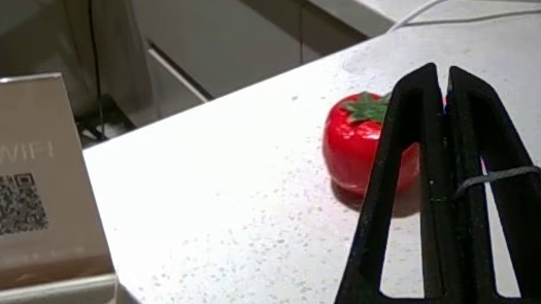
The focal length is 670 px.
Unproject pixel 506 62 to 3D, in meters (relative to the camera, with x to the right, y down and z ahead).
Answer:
(0.233, -0.088, 0.633)

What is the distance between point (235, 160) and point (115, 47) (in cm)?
124.1

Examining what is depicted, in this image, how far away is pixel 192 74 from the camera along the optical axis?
1.353 metres

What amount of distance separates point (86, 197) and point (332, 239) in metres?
0.164

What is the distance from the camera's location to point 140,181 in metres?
0.533

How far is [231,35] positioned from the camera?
1.133 metres

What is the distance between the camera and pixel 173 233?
488mm

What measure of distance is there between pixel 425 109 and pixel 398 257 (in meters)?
0.346

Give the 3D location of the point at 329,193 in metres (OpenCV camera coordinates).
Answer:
(0.046, 0.031, 0.507)

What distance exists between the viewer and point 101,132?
1.869 metres

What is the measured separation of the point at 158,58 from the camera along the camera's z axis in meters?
1.491

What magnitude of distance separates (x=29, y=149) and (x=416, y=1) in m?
0.494

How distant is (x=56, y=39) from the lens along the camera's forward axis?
1812mm

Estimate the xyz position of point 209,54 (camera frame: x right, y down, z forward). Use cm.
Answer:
(-10.4, -17.7, 123.9)

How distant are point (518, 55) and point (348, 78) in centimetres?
17.8

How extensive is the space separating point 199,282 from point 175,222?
0.061m

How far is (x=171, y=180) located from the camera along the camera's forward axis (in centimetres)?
53.1

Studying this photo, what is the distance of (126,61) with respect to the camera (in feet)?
5.491
